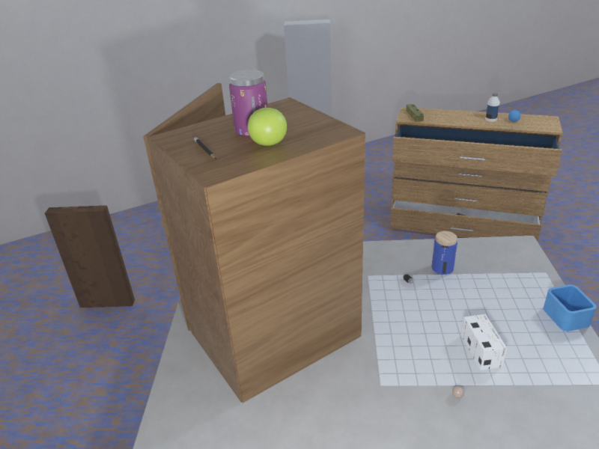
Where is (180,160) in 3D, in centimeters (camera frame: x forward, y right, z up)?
(106.1, -24.4, 13.1)

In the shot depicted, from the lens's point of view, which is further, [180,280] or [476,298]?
[476,298]

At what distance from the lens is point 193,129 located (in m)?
1.197

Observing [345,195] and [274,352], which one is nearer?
[345,195]

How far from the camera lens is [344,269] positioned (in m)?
1.288

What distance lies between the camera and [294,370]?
1354 mm

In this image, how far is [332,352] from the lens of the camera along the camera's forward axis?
141.4cm

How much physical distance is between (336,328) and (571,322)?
0.644m

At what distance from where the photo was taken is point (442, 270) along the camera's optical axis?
5.410 ft

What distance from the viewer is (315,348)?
136.3cm

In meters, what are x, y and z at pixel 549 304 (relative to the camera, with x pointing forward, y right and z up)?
(1.477, 0.709, -0.229)

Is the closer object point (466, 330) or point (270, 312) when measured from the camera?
point (270, 312)

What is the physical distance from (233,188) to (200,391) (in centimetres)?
61.2

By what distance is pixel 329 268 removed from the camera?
125.3 centimetres

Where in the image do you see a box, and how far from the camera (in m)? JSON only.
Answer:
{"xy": [483, 342], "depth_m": 1.322}

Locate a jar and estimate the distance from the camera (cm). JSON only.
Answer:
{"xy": [246, 97], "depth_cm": 108.8}

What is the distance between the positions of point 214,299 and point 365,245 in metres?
0.782

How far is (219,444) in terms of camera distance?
1.197 meters

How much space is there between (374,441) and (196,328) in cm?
55.4

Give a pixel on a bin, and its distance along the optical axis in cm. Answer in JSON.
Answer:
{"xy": [573, 304], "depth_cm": 150.3}
